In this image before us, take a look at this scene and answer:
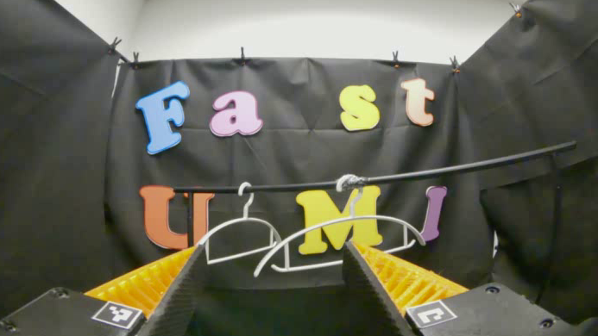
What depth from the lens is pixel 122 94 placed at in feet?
3.08

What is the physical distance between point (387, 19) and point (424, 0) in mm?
433

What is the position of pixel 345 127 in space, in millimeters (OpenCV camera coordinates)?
(173, -167, 981)

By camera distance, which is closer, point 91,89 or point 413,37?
point 91,89

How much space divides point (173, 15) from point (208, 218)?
1.66 m

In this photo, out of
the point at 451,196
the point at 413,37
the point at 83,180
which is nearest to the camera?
the point at 83,180

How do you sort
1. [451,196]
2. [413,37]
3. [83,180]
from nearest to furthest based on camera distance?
[83,180] → [451,196] → [413,37]

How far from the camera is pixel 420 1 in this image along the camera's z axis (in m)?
1.46

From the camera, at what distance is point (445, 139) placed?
38.33 inches

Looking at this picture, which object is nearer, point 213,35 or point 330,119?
point 330,119

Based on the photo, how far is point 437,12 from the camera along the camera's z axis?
56.19 inches

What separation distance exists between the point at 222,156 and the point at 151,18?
155.0cm

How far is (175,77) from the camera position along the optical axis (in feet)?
3.22

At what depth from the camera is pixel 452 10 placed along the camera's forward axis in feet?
4.66

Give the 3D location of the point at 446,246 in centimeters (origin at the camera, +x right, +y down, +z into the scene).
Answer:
(59.2, 38.6, 94.8)

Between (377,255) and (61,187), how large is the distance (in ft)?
3.18

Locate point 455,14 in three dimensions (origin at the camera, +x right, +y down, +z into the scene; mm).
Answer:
(1167, -1174, 1413)

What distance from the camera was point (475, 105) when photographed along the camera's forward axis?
938 millimetres

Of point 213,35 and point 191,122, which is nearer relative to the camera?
point 191,122

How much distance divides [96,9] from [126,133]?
3.672 ft

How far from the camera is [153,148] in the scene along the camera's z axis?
0.92 metres

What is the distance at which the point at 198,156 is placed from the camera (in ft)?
3.08

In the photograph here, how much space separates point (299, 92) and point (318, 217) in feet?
1.75
